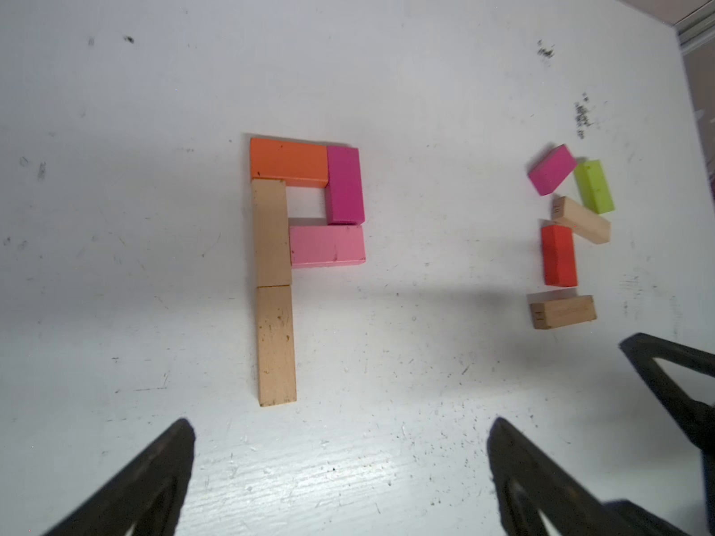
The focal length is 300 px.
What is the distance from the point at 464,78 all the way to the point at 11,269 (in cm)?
41.5

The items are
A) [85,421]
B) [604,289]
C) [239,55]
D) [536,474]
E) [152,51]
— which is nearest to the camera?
[536,474]

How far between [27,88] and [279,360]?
23.5 centimetres

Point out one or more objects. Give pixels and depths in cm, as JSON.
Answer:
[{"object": "magenta block", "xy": [345, 185], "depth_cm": 24.3}, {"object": "pink block", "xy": [326, 246], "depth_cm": 23.0}, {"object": "orange block", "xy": [288, 159], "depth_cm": 22.8}, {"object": "white table", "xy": [50, 278], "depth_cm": 17.2}]

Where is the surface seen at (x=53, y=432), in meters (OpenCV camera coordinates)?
(-0.176, 0.089, 0.163)

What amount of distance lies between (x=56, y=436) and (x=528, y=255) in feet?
1.335

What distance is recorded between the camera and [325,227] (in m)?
0.232

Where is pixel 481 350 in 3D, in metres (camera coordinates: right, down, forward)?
(0.114, 0.072, 0.291)

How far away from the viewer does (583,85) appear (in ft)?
1.377

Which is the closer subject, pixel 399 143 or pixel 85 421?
pixel 85 421

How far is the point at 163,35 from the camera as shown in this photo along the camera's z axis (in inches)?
8.56

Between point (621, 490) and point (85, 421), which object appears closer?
point (85, 421)

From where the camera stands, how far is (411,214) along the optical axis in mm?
283

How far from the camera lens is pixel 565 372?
0.330 m

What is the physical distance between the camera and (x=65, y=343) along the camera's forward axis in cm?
17.1

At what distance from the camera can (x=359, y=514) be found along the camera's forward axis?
0.744 ft

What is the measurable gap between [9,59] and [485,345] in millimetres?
415

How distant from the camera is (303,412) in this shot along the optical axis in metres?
0.222
